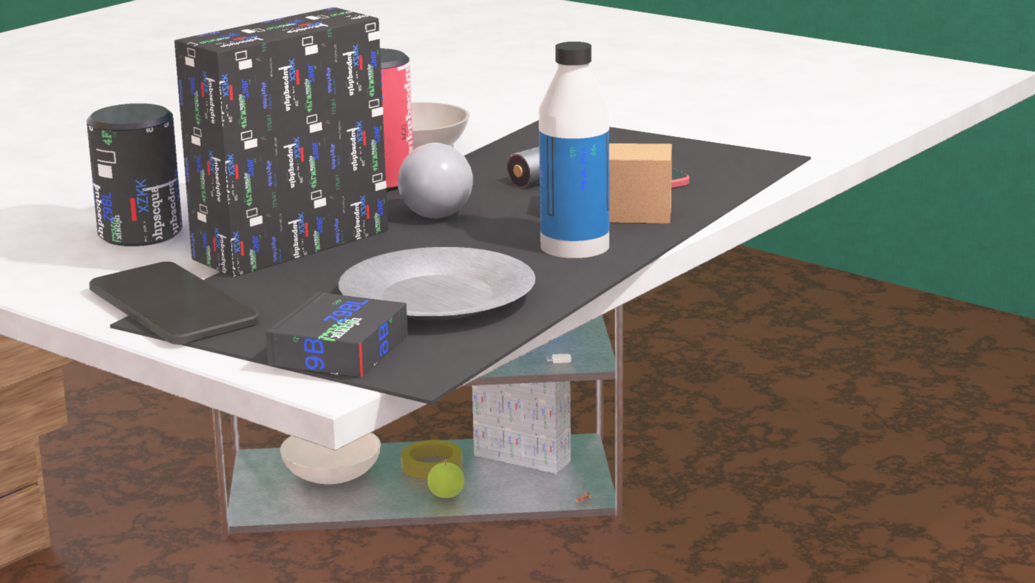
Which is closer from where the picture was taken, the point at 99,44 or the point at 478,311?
the point at 478,311

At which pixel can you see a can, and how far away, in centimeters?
[134, 174], 169.2 centimeters

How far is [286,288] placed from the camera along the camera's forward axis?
63.26 inches

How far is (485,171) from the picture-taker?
1.895 metres

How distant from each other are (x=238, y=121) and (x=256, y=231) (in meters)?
0.097

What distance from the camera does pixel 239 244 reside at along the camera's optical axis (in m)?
1.628

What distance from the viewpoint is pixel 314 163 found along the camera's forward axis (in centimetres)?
166.1

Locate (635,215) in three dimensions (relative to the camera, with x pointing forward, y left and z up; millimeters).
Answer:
(1740, -103, 66)

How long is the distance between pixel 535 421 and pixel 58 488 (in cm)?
82.0

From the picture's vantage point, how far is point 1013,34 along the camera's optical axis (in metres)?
3.871

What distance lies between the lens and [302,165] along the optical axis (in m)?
1.652

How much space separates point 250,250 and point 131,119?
0.166 m

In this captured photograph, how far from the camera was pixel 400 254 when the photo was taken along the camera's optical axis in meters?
1.635

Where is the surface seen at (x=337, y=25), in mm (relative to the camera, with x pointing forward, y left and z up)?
(1644, 149, 220)

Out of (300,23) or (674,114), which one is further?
(674,114)

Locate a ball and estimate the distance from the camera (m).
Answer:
[435, 180], 1.726 m

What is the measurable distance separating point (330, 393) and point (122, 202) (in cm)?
38.1

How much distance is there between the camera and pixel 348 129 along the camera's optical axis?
5.499 feet

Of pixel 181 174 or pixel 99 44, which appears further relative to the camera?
pixel 99 44
